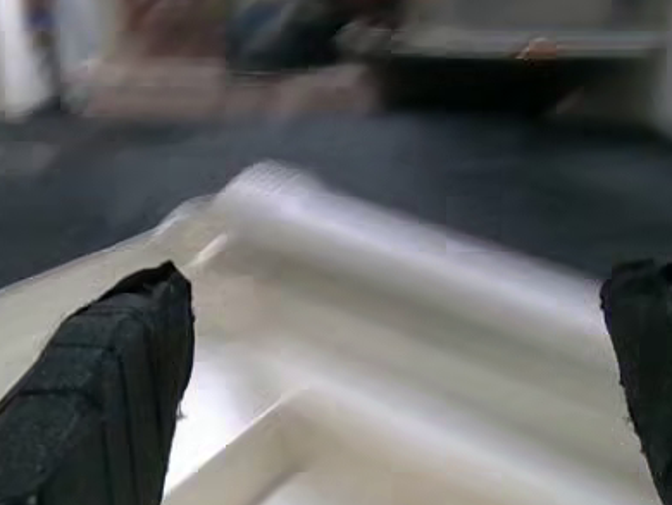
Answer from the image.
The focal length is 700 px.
* **est. distance point x=491, y=16 to point x=47, y=421 (mm):** 803
* **depth to point x=491, y=16 (mm):** 785
* **distance from camera to point x=398, y=109 (mm):** 783
* **depth of point x=47, y=454 (mm):** 63
* **estimated depth of point x=224, y=480 (mm):** 221
* **sensor-to-point x=326, y=305 distance (mm):** 290
* **point x=47, y=421 or point x=338, y=411 in front:** point x=47, y=421
